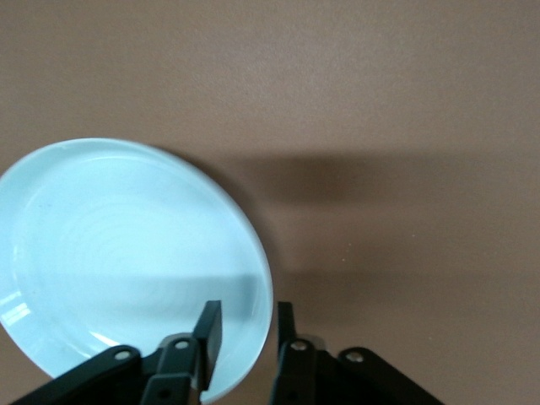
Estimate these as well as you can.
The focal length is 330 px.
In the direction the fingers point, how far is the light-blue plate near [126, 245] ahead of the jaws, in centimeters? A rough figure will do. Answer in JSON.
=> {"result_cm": 3}
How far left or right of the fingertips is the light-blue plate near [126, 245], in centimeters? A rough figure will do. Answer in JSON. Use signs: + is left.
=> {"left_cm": 7}
